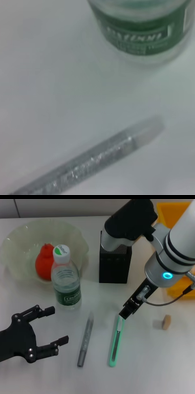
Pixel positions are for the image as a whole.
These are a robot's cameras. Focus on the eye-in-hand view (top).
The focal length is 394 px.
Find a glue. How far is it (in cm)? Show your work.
Pixel: (70, 177)
Endpoints: (57, 167), (69, 188)
Apparent size = √((69 − 57)² + (188 − 167)²) = 24 px
True size ≈ 1.4 cm
Depth = focal length × true size ÷ apparent size = 394 × 1.4 ÷ 24 = 23.0 cm
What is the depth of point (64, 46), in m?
0.265
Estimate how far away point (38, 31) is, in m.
0.269
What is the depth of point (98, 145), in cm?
23.8
